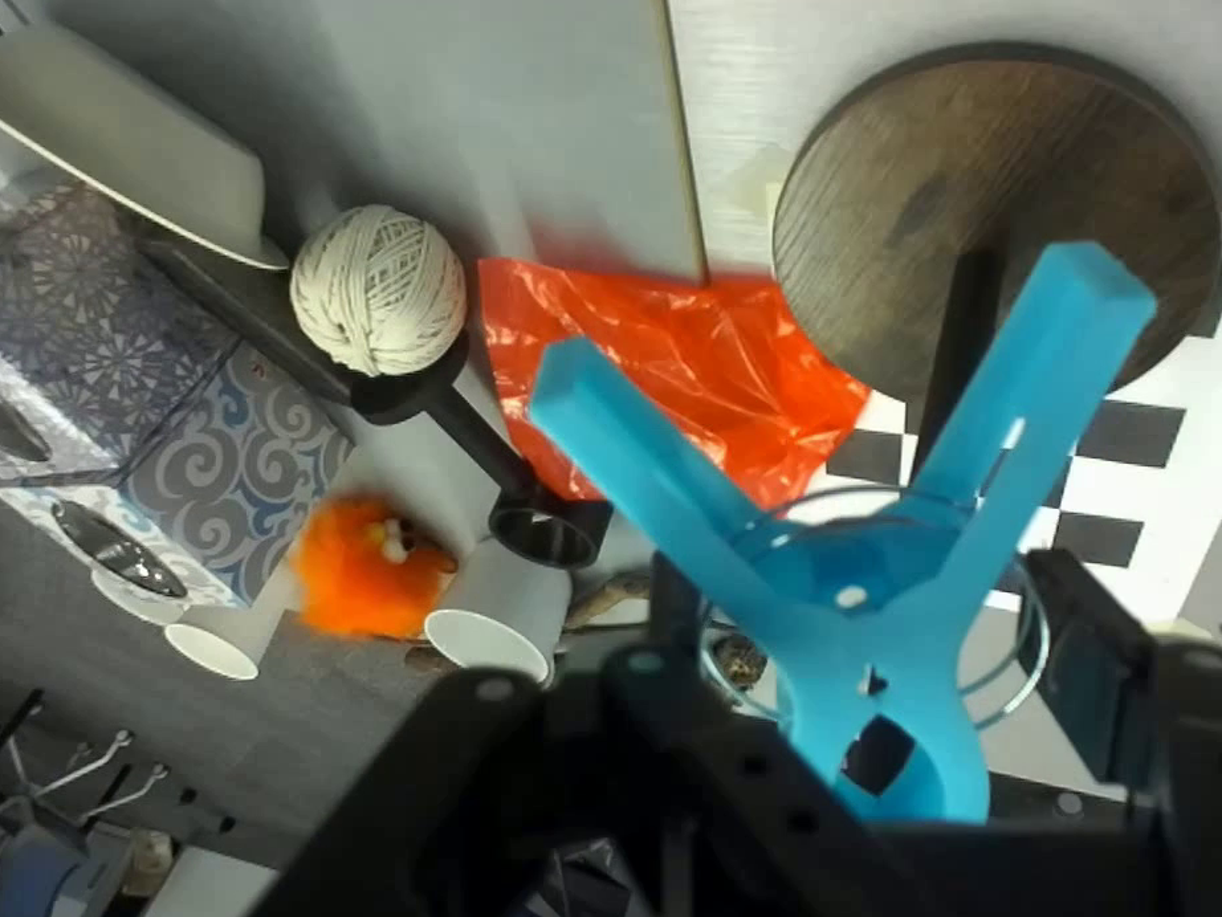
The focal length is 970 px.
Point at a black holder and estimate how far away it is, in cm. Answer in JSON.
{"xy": [545, 524], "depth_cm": 59.6}
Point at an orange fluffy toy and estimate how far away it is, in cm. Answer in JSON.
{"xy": [367, 569], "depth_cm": 67.4}
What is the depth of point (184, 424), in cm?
52.3
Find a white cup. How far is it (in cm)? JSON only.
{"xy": [500, 610], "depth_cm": 63.3}
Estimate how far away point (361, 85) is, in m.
0.417
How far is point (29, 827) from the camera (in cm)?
484.8
